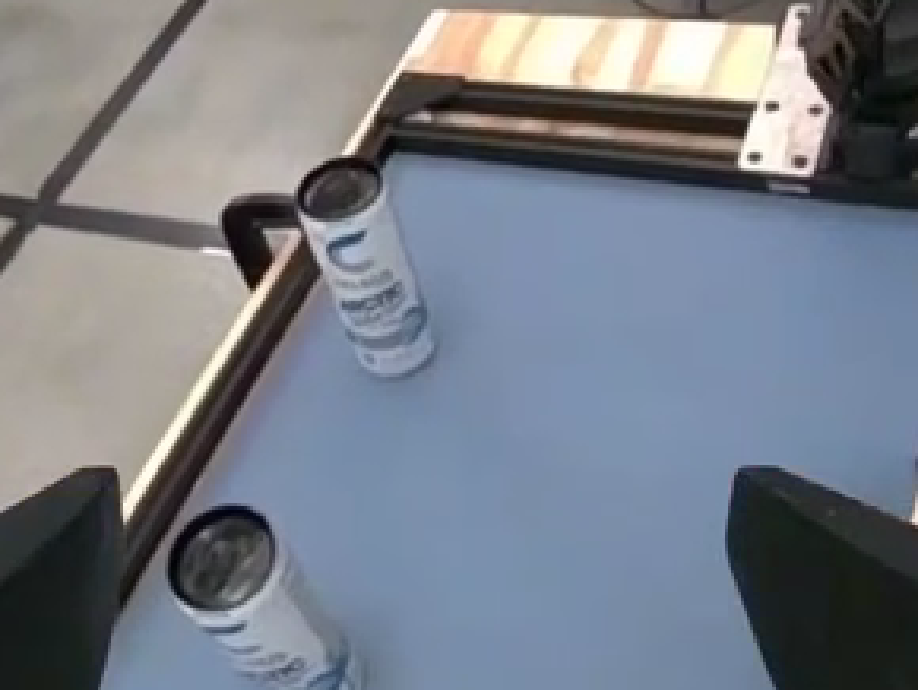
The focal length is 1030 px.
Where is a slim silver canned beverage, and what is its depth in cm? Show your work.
Position in the image: (235, 580)
Opposite edges: (225, 650), (306, 590)
Span in the image = sqrt((306 - 225)**2 + (650 - 590)**2) = 101 px
Actual span ~ 4.7 cm
Depth = focal length * actual span / span in the image = 1030 * 4.7 / 101 = 47.9 cm
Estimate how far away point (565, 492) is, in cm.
62.7
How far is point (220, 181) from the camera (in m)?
2.23
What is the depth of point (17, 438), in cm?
191.4
